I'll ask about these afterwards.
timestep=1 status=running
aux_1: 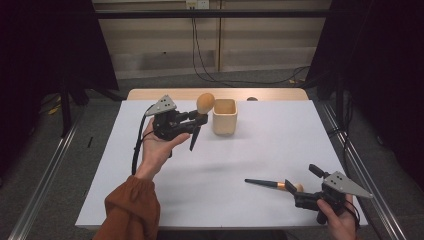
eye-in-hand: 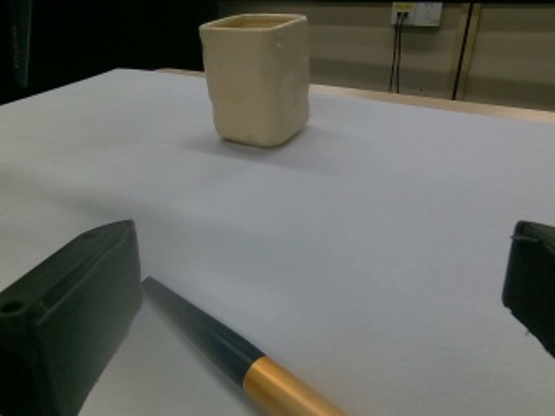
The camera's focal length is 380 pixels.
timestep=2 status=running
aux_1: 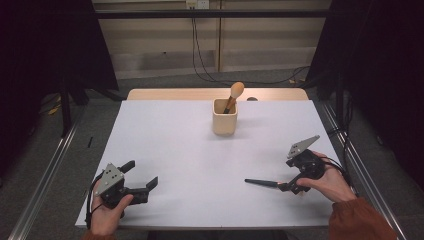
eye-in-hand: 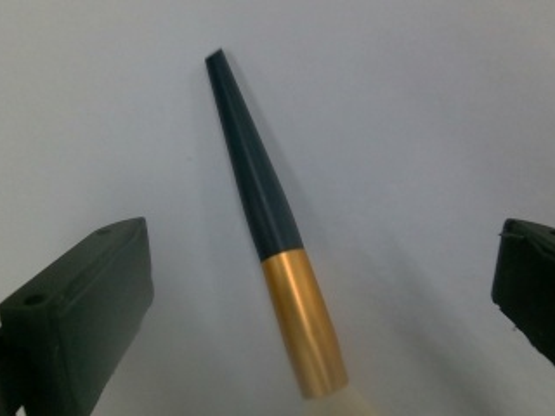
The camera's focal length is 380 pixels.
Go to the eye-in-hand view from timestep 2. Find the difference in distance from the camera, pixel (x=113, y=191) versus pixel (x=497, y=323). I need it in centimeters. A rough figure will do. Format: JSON {"answer_cm": 3}
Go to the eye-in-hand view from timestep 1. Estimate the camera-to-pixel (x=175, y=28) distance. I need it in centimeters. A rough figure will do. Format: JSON {"answer_cm": 131}
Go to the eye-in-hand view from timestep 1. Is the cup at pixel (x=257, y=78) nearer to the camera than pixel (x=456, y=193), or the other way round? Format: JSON {"answer": "pixel (x=456, y=193)"}
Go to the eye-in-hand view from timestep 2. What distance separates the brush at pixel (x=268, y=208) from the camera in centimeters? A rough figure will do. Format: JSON {"answer_cm": 14}
